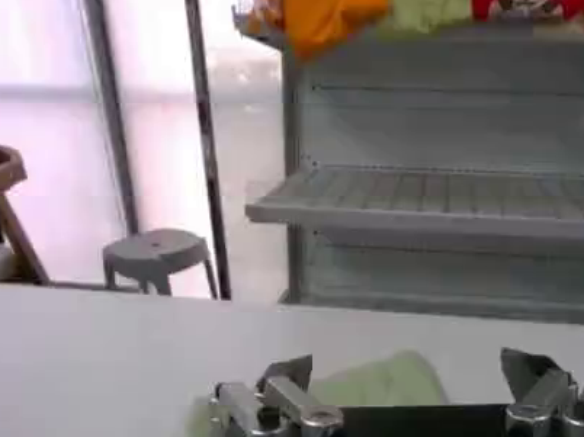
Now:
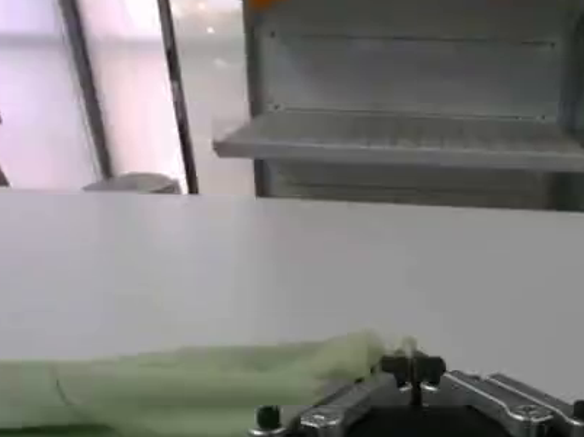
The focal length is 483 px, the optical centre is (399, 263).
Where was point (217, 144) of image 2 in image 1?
[249, 208]
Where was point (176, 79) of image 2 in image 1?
[207, 133]
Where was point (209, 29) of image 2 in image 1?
[242, 77]
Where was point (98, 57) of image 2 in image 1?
[129, 109]
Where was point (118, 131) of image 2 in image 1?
[145, 186]
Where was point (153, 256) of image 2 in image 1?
[162, 424]
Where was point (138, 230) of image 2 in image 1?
[146, 366]
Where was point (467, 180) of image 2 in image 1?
[522, 244]
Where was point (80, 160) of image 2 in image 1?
[105, 215]
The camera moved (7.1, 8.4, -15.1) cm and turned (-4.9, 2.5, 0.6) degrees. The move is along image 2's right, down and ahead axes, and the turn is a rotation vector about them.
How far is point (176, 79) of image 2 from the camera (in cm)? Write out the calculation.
Match in image 1: (207, 133)
Lens distortion: small
With the camera's turn undone = (207, 133) rotated by (4.9, -2.5, -0.6) degrees = (175, 87)
Shift in y = 87 − 79 = 8 px, too small to triangulate
Depth by eye ≈ 97.5 cm
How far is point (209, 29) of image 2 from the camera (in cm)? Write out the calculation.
Match in image 1: (242, 77)
Lens distortion: small
With the camera's turn undone = (242, 77) rotated by (4.9, -2.5, -0.6) degrees = (210, 26)
Shift in y = 26 − 29 = -3 px, too small to triangulate
Depth by eye ≈ 154.1 cm
